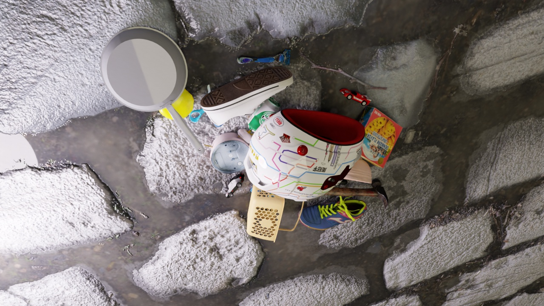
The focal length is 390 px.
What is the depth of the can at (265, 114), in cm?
107.7
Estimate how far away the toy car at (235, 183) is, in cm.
121.1
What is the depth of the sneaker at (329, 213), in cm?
134.5
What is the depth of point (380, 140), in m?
1.170
